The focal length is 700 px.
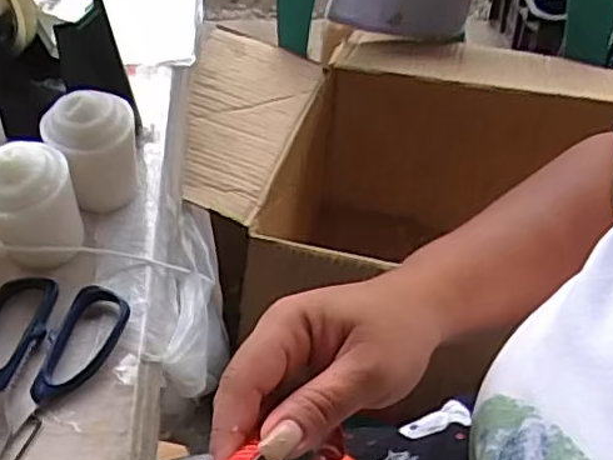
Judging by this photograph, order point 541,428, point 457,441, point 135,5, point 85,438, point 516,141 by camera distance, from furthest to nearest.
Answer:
point 516,141, point 135,5, point 457,441, point 85,438, point 541,428

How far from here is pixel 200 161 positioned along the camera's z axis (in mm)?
641

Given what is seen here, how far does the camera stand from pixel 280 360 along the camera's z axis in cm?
27.7

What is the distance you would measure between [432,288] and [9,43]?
1.114 ft

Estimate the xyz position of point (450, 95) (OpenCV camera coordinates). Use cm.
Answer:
(14.9, -13.7, 76.6)

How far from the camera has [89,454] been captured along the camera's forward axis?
0.343 meters

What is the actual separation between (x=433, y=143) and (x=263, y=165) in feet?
0.824

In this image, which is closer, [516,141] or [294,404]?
[294,404]

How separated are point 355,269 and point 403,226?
35.6 centimetres

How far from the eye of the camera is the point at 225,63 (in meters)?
0.739

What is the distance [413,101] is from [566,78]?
16.0cm

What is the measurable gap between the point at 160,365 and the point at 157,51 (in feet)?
1.535

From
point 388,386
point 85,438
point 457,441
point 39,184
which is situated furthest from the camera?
point 457,441

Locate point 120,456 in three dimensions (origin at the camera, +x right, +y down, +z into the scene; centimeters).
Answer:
(-9.6, 11.8, 34.4)

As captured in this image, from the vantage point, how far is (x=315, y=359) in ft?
0.938

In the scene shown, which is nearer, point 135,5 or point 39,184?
point 39,184

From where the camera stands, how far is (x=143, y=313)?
40.7 centimetres

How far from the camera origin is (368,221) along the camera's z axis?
912 mm

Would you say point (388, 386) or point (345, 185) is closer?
point (388, 386)

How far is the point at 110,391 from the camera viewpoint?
366mm

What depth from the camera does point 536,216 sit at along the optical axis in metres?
0.378

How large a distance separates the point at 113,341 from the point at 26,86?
7.74 inches

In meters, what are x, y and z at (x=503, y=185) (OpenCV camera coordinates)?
(0.229, -0.048, 0.849)
